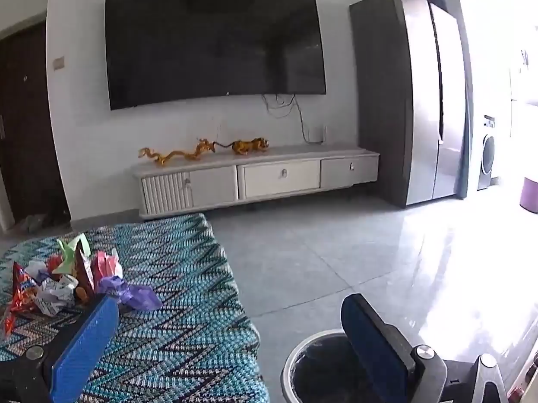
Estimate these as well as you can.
Which is nearest the camera out of the teal zigzag rug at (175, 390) and the bin at (331, 398)?
teal zigzag rug

Tell me how wide the white media console is. Give it in metres. Round it.
0.32

Length of the straight line joining the white media console at (223, 177) and the bin at (331, 398)? Give it in metres. Round it.
1.35

